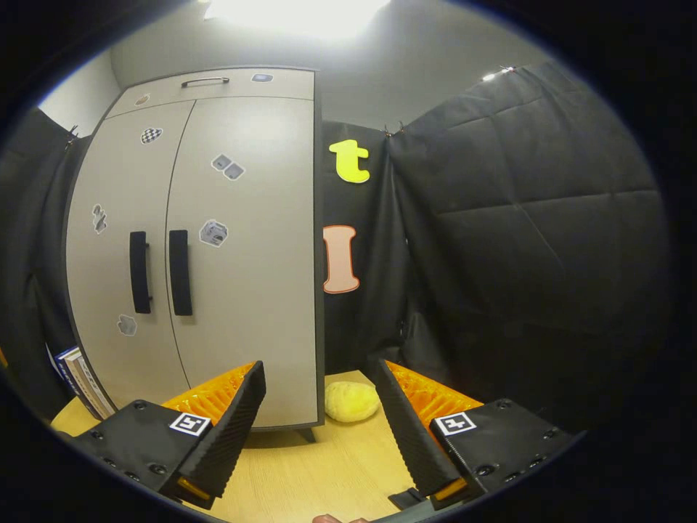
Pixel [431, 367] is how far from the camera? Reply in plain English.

Its depth is about 0.725 m.

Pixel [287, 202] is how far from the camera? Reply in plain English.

Roughly 0.320 m.

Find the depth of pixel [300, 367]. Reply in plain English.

Its depth is about 0.352 m.

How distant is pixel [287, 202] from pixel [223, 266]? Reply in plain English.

About 0.138 m, straight-line.

